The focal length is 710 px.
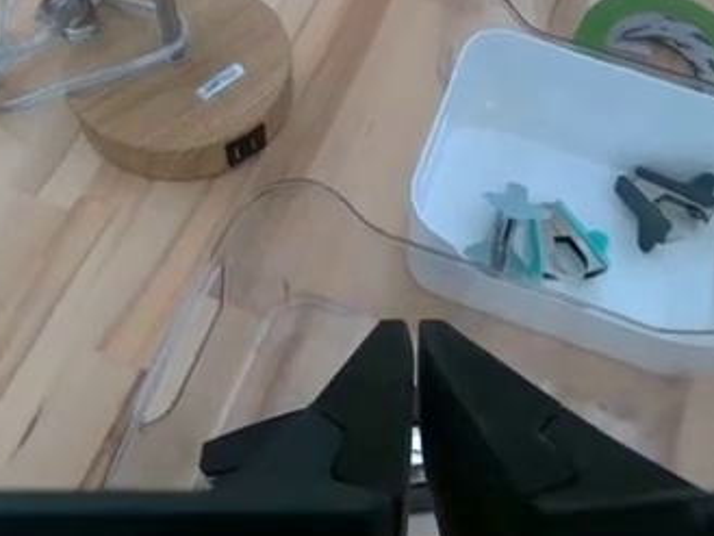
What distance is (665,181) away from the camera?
0.443 meters

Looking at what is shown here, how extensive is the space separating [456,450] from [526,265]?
1.133 feet

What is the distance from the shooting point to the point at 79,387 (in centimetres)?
38.5

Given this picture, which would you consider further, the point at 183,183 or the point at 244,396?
the point at 183,183

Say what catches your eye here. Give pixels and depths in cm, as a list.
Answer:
- dark sticker (250, 148): 44.0 cm
- small white label (222, 79): 43.4 cm

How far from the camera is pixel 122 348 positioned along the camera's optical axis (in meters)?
0.396

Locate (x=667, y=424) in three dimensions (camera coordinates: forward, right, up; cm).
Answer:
(40.2, 17.6, -8.8)

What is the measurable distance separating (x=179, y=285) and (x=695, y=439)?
0.308 metres

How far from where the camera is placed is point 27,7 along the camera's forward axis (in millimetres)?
485

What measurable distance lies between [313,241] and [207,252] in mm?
65

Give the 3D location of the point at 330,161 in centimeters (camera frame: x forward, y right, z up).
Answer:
(45.7, -1.7, 7.0)

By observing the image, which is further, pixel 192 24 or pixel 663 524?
pixel 192 24

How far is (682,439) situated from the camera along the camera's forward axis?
399mm

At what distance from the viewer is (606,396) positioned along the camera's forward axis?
40.6 cm

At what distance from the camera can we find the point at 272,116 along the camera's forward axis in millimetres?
440

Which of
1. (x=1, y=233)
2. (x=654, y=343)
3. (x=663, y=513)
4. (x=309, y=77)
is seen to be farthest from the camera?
(x=309, y=77)

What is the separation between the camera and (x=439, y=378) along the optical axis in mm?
88

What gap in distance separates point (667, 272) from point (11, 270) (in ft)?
1.293
